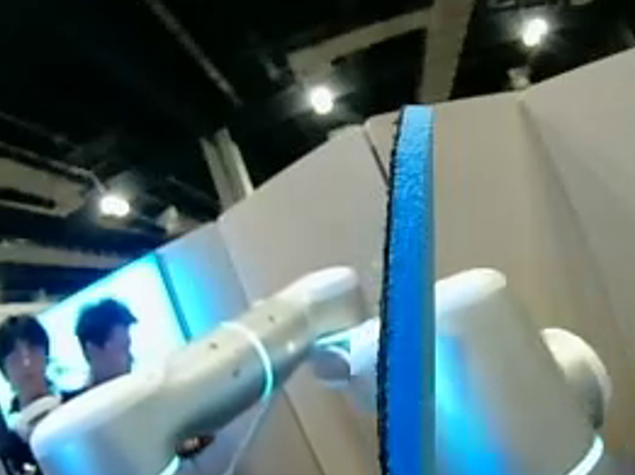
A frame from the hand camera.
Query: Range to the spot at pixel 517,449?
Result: 0.20 m
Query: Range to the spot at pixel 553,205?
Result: 1.88 m
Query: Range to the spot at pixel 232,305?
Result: 2.15 m
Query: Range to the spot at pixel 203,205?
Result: 6.19 m
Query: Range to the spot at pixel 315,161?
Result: 1.92 m
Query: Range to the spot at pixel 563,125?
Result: 1.91 m
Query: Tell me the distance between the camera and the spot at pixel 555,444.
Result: 0.20 m
